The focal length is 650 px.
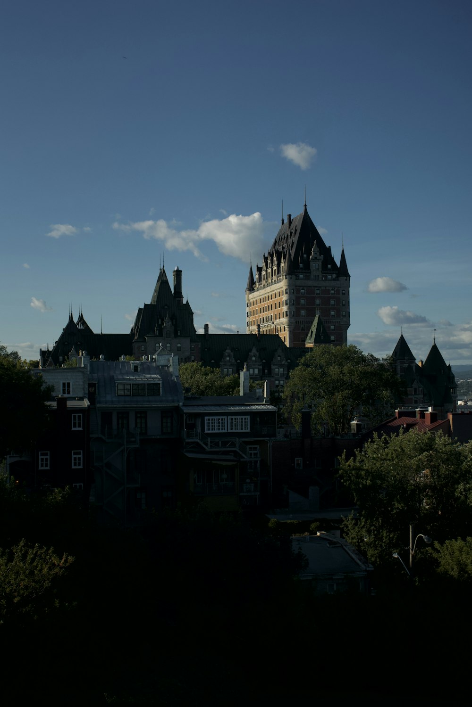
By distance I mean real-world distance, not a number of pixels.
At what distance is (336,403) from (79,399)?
32589mm

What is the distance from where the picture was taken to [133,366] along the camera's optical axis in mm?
54781

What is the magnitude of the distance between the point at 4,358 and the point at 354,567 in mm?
32388

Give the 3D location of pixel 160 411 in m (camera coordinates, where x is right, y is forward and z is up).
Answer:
(-5.96, 51.31, -4.61)

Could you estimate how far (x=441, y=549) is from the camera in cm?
3309

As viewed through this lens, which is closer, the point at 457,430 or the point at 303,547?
the point at 303,547

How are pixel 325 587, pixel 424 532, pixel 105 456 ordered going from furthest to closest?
pixel 105 456, pixel 424 532, pixel 325 587

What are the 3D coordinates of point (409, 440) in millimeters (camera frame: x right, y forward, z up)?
(10423, 38969, -5233)

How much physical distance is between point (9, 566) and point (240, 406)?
30551 millimetres

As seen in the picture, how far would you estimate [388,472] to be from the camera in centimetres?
3812

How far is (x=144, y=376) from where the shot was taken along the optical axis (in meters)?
52.1

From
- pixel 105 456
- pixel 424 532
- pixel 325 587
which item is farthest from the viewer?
pixel 105 456

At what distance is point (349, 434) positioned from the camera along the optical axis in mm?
60062

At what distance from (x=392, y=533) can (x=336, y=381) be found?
3757 centimetres

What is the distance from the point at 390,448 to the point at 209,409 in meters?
15.8

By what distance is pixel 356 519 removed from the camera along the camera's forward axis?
45.8 m

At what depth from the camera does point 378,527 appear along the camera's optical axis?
37.2 metres

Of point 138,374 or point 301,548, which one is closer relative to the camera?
point 301,548

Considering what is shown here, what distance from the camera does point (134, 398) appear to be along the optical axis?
50.9 meters

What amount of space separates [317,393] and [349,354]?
658 centimetres

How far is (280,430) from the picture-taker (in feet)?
228

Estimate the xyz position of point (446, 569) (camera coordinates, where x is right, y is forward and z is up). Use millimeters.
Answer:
(10419, 32062, -10699)
